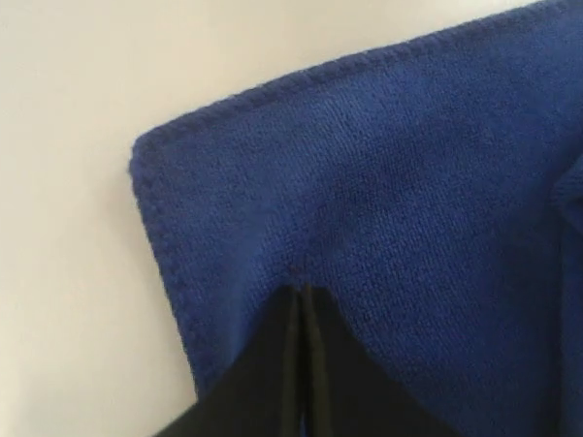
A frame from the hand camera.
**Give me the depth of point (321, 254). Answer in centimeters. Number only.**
12.5

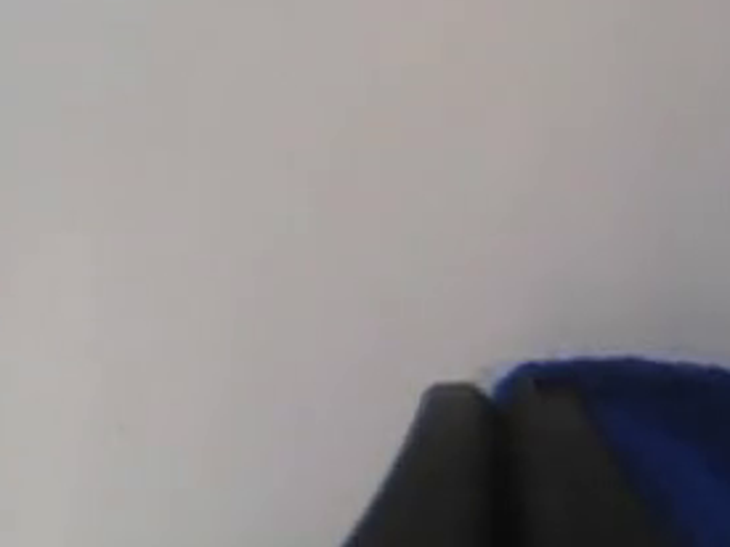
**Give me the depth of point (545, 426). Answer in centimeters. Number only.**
10.6

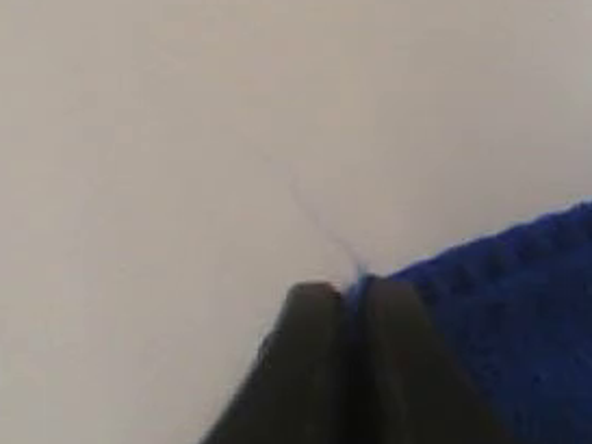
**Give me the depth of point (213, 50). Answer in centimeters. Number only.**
28.2

